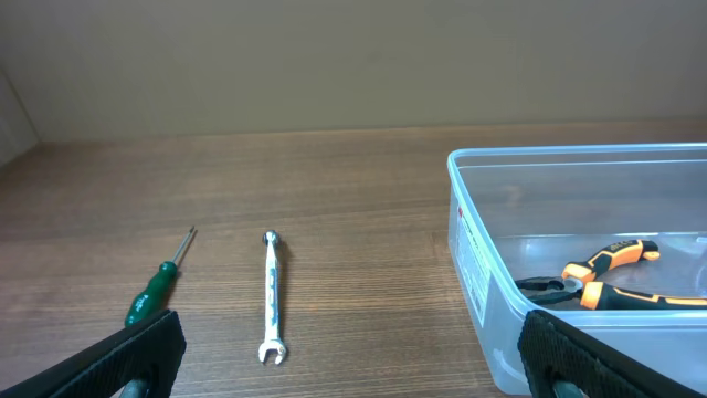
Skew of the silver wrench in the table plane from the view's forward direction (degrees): 7
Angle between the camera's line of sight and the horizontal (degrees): 34
